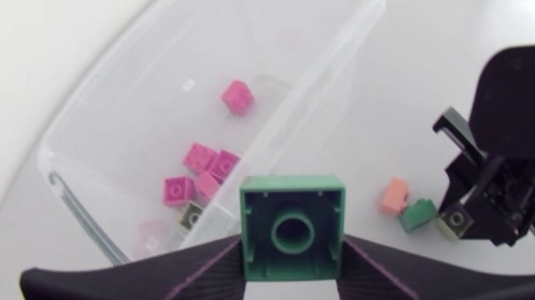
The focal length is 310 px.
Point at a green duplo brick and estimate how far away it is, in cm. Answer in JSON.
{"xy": [291, 203], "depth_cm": 9.6}
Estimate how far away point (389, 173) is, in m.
0.331
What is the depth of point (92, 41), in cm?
48.8
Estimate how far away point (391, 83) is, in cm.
37.8
